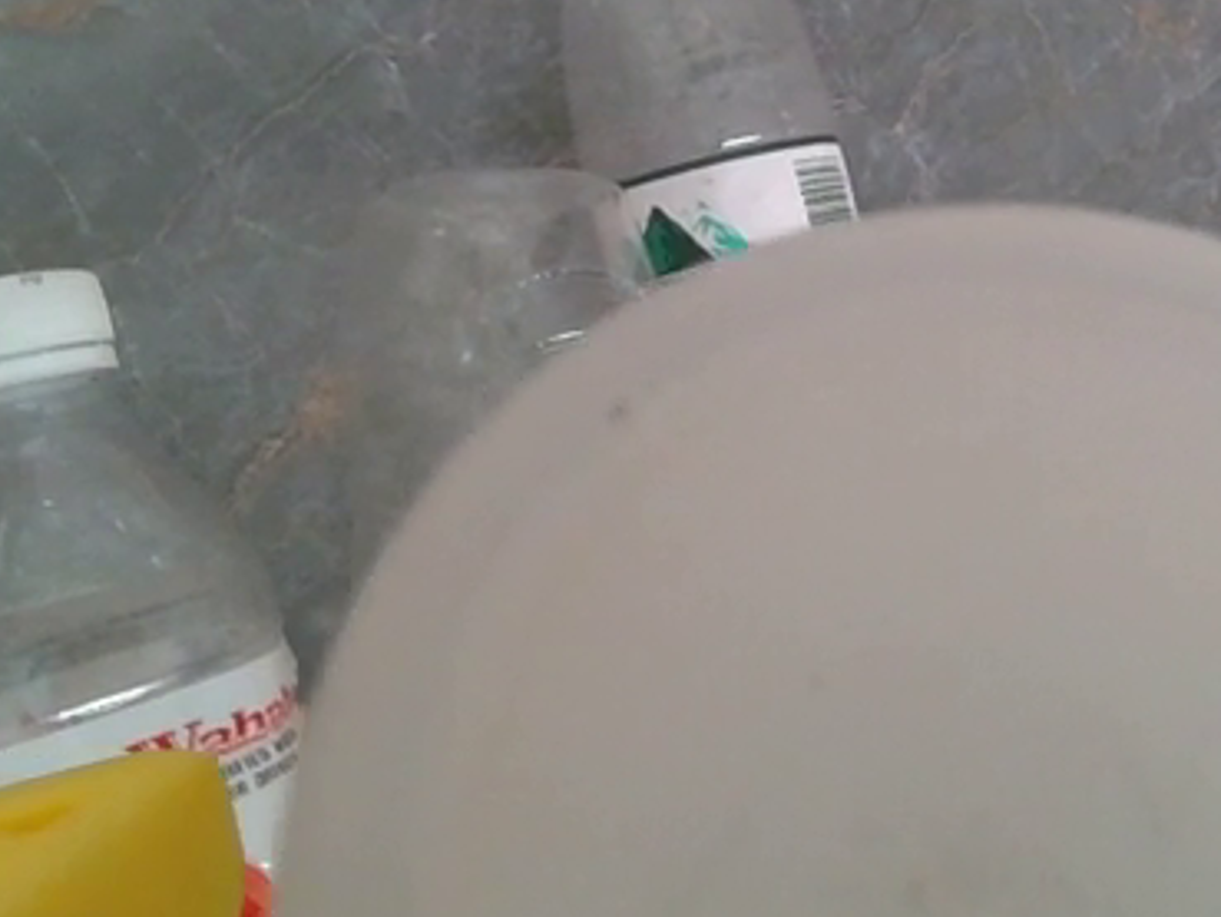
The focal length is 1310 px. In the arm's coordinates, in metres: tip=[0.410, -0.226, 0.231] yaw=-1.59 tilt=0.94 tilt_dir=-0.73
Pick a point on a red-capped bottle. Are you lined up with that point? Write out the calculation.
Red-capped bottle: at (686, 31)
Where the gripper would land if lowered straight down: (185, 705)
Error right in the picture ≈ 0.103 m
Error up in the picture ≈ 0.147 m
Picture right, in the arm's axes = (cos(yaw), sin(yaw)) = (cos(-1.59), sin(-1.59)) = (-0.019, -1.000)
Picture up, in the arm's axes = (-sin(yaw), cos(yaw)) = (1.000, -0.019)
Move = error right · picture right + error up · picture up = 0.103 · (-0.019, -1.000) + 0.147 · (1.000, -0.019) = (0.145, -0.106) m
Goal = tip + move = (0.410, -0.226) + (0.145, -0.106) = (0.555, -0.332) m
Length of the move = √(0.145² + (-0.106)²) = 0.180 m
Lined up (within 0.02 m)? 0.180 ≥ 0.02, so no
